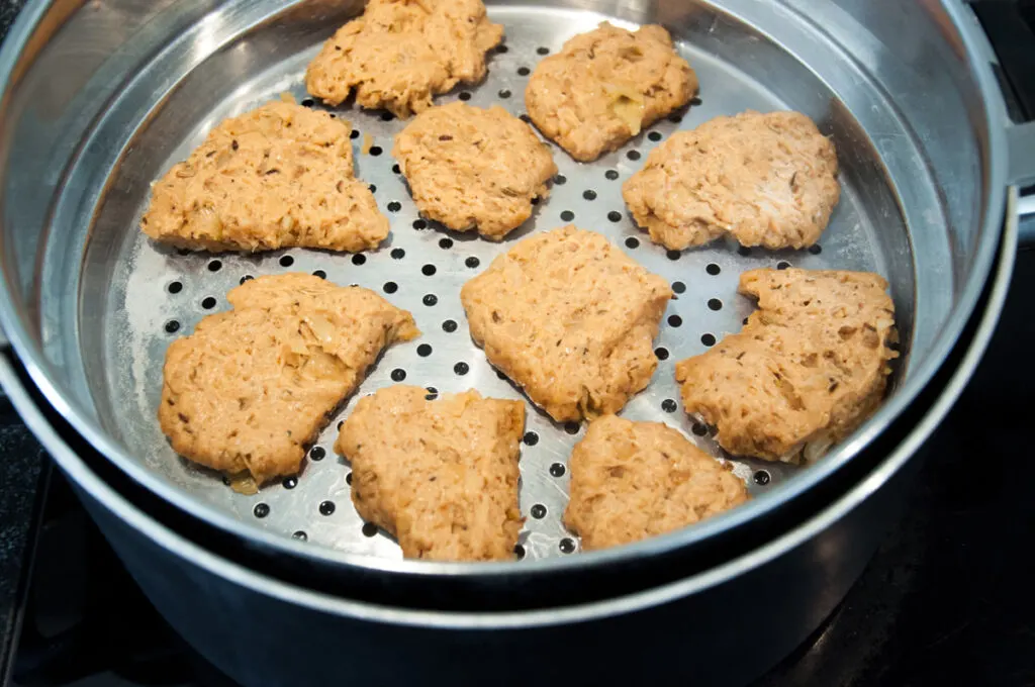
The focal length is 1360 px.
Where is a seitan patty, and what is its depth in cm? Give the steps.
Pixel: (272, 371)
Endpoints: (173, 443), (378, 296)
Apparent size = sqrt((378 - 173)**2 + (443 - 296)**2) = 252 px
Actual size ~ 7.3 cm
Distance = focal length * actual size / apparent size = 1360 * 7.3 / 252 = 39.4 cm
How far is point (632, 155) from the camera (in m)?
0.452
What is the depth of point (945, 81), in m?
0.409
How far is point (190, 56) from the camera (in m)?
0.457
